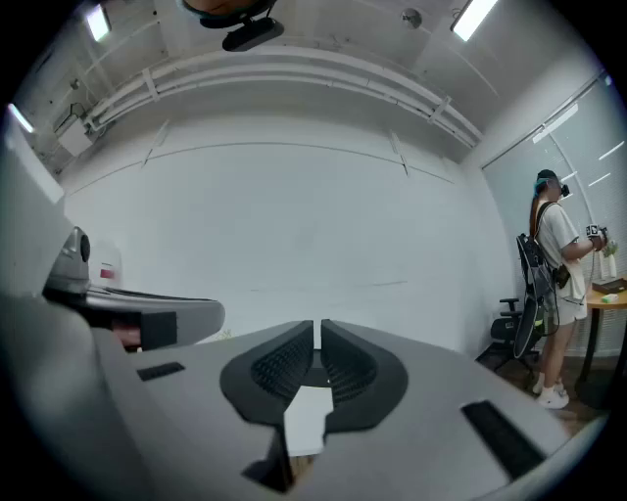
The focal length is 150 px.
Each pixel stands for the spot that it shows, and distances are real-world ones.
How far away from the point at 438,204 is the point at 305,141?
136.8 cm

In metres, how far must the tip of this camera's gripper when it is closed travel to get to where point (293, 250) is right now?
0.706

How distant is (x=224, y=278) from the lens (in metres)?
0.691

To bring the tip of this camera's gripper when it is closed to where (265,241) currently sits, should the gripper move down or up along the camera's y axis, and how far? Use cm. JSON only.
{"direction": "up", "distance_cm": 9.7}

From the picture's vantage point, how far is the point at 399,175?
3.774ft

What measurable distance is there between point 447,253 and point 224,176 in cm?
184.1

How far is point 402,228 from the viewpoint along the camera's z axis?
3.283 feet

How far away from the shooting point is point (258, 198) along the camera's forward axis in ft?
2.724

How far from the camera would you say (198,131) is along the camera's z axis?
86.2cm

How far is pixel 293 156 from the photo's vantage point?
95.9cm

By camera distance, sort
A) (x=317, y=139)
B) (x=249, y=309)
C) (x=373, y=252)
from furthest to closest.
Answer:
(x=317, y=139) > (x=373, y=252) > (x=249, y=309)

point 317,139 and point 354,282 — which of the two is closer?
point 354,282

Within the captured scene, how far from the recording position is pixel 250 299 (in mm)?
694

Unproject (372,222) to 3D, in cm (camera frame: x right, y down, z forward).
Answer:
(37.7, -18.0, 95.3)

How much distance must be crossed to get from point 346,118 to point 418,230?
132.9 centimetres

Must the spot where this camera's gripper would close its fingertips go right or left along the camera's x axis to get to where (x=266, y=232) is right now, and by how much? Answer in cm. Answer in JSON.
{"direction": "left", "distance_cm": 26.8}

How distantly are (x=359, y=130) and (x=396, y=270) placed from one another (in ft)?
4.485

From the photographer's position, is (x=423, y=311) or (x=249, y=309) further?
(x=423, y=311)

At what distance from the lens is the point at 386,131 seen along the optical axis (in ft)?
4.401

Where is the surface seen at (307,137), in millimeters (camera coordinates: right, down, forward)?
(-78, -914, 1041)

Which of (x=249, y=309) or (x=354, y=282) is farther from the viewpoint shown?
(x=354, y=282)

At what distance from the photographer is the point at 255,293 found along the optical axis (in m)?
0.707

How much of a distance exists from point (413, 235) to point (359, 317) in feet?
2.430

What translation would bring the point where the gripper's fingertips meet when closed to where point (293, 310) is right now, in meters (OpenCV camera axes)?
(-0.113, 0.263, 0.619)

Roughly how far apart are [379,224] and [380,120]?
59.31 inches

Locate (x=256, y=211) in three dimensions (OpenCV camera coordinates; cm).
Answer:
(-34.9, -21.7, 80.9)

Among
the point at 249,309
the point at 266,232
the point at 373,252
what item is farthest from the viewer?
the point at 373,252
